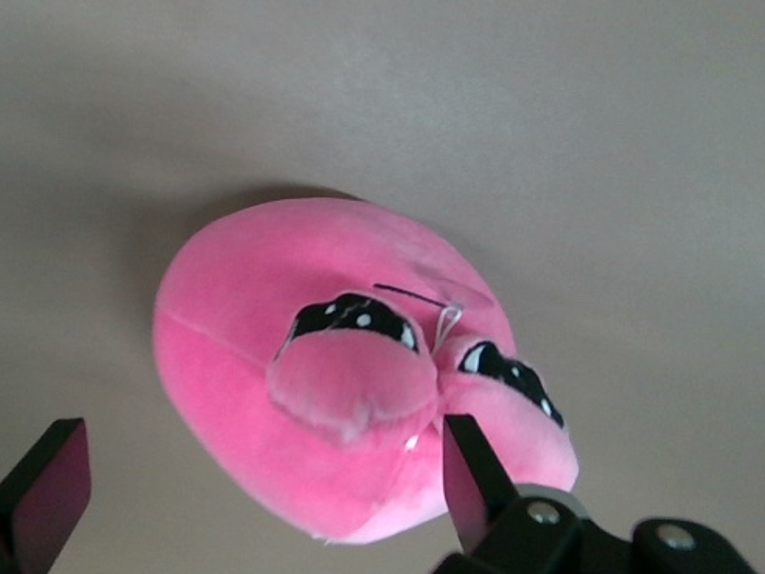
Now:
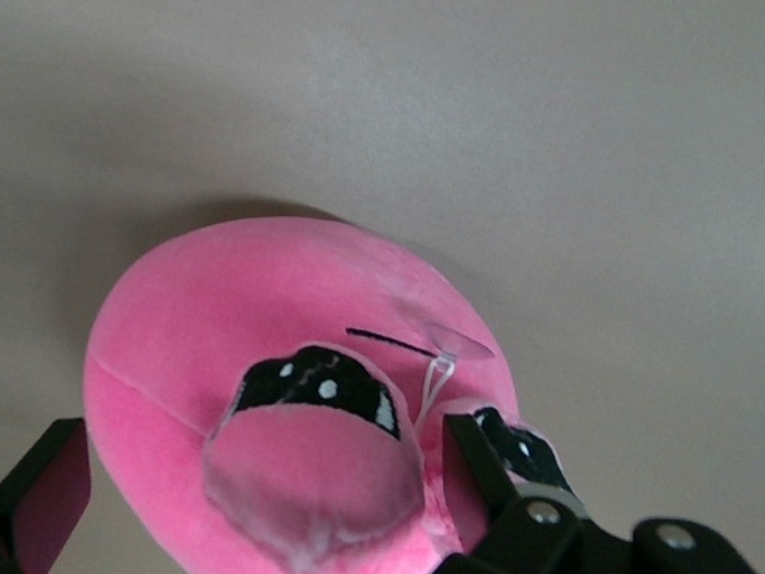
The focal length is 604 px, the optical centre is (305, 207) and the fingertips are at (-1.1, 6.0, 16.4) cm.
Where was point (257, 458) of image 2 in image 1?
[313, 366]
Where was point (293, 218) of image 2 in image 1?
[325, 199]
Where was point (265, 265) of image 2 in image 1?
[305, 235]
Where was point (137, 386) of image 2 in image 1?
[205, 331]
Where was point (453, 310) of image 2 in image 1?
[460, 272]
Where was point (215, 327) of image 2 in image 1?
[268, 283]
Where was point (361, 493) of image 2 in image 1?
[391, 387]
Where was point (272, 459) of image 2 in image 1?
[325, 366]
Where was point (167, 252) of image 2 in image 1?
[221, 226]
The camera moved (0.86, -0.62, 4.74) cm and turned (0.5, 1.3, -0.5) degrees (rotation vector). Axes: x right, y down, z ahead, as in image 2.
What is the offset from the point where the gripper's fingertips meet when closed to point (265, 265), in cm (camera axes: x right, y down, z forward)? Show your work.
Same point in image 1: (305, 235)
Lens distortion: small
Corrected for the turn = (305, 235) rotated by (-0.5, -1.3, 0.5) degrees = (291, 240)
Parallax in x = 291 - 265 = 26 px
Pixels from centre = 291 - 305 = -14 px
Depth = (focal length * move right - pixels from centre * move ahead) / parallax = (604 * 0.86 - (-14) * 4.74) / 26 = (519.44 - (-66.36)) / 26 = 585.8 / 26 = 22.5 cm
Right of the camera = (x - centre x) * depth / focal length = (265 - 305) * 22.5 / 604 = -1.5 cm
Down from the camera = (y - centre y) * depth / focal length = (265 - 207) * 22.5 / 604 = 2.2 cm
From the fingertips = (right, down, depth) - fingertips = (-1.5, 2.2, 22.5) - (-1.1, 6.0, 16.4) = (-0.4, -3.8, 6.1) cm
Between the fingers? no
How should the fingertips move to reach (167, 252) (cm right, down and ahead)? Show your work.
Same point in image 1: (221, 226)
Lens distortion: small
Corrected for the turn = (221, 226) rotated by (-0.5, -1.3, 0.5) degrees = (207, 231)
Parallax in x = 207 - 167 = 40 px
Pixels from centre = 207 - 305 = -98 px
Depth = (focal length * move right - pixels from centre * move ahead) / parallax = (604 * 0.86 - (-98) * 4.74) / 40 = (519.44 - (-464.52)) / 40 = 983.96 / 40 = 24.6 cm
Right of the camera = (x - centre x) * depth / focal length = (167 - 305) * 24.6 / 604 = -5.6 cm
Down from the camera = (y - centre y) * depth / focal length = (252 - 207) * 24.6 / 604 = 1.8 cm
From the fingertips = (right, down, depth) - fingertips = (-5.6, 1.8, 24.6) - (-1.1, 6.0, 16.4) = (-4.5, -4.2, 8.2) cm
Between the fingers? no
